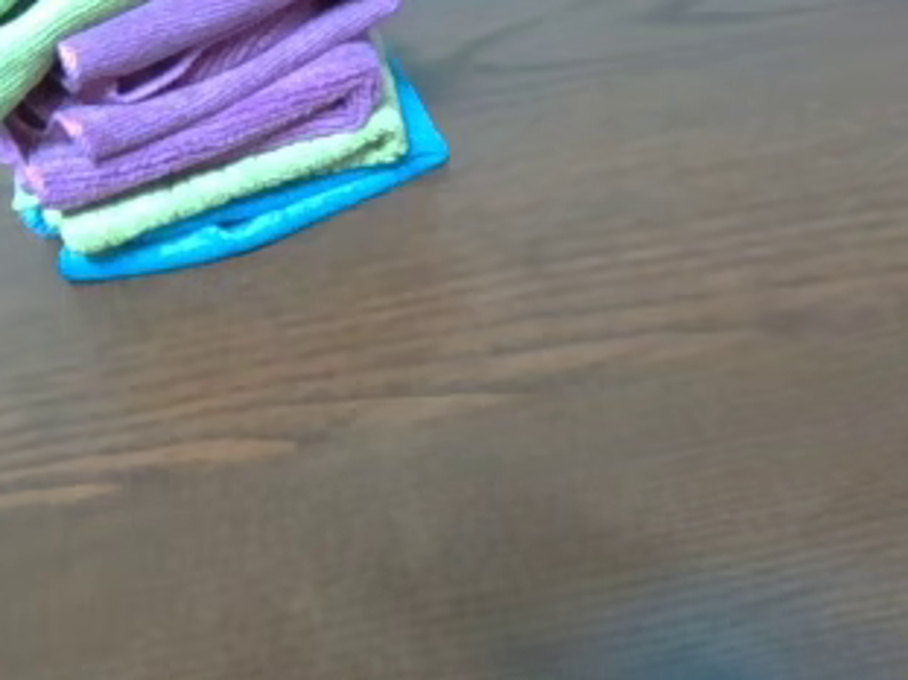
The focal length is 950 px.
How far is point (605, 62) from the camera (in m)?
0.459
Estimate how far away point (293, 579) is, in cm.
28.0
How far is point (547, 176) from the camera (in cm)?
40.1
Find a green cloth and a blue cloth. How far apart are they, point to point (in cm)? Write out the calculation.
Green cloth: at (103, 226), depth ≈ 37.9 cm
Blue cloth: at (270, 214), depth ≈ 40.0 cm
Offset across the image ≈ 6.4 cm
Depth offset = 40.0 - 37.9 = 2.1 cm
Distance = sqrt(offset across the image^2 + depth offset^2) = sqrt(6.4^2 + 2.1^2) = 6.7 cm
